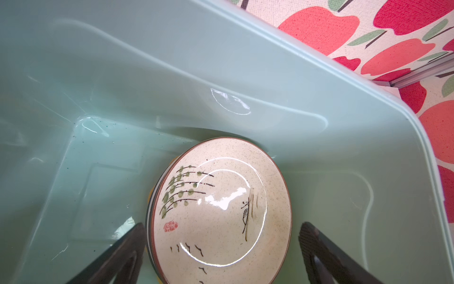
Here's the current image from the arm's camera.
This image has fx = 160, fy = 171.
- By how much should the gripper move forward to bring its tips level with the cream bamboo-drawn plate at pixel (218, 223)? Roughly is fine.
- 0.08 meters.
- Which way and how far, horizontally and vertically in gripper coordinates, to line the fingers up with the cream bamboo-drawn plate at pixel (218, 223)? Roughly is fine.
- Left 0.01 meters / down 0.10 meters.
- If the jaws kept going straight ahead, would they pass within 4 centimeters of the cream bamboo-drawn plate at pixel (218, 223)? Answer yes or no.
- No.
